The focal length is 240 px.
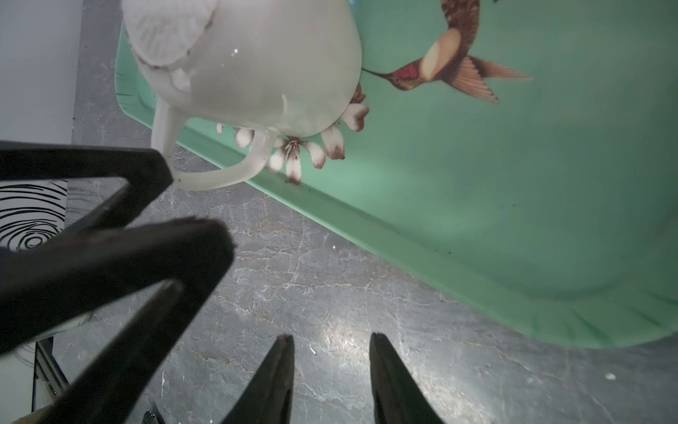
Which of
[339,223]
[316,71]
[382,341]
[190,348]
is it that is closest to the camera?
[382,341]

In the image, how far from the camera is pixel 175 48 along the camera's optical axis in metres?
0.082

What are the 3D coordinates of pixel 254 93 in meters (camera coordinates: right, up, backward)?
(-0.031, 0.044, -0.096)

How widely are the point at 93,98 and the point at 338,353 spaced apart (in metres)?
0.459

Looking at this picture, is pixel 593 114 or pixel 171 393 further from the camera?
pixel 171 393

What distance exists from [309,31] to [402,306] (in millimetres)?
137

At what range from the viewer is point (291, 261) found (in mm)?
176

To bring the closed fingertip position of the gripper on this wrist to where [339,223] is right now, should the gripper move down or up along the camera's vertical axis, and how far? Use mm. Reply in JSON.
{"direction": "up", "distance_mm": 44}

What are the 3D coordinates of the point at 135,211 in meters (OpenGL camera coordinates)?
(-0.081, 0.000, -0.098)

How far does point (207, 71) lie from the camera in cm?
8.4

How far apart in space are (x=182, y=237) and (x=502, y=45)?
15.1 cm

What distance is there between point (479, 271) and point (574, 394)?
0.197 feet

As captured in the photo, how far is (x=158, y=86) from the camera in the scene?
92mm

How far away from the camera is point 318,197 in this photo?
159mm

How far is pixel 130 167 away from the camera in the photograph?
9.1 centimetres

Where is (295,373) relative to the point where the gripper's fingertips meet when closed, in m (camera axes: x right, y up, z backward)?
(-0.028, -0.061, -0.080)

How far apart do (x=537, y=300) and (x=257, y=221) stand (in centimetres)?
17.8

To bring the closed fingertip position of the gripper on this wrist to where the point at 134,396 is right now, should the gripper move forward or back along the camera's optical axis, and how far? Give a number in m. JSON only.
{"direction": "back", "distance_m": 0.041}

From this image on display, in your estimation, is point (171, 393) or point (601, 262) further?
point (171, 393)

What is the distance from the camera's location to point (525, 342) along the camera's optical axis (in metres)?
0.113

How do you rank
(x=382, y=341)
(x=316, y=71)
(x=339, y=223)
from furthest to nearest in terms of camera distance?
(x=339, y=223), (x=316, y=71), (x=382, y=341)

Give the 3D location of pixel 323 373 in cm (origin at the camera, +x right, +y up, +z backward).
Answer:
(-0.6, -10.5, -16.4)

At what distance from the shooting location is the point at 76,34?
0.369 metres

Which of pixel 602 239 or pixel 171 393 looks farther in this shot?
pixel 171 393

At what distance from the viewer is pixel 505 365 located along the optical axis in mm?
116

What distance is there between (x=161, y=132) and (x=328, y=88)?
81mm

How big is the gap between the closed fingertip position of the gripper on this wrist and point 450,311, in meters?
0.071
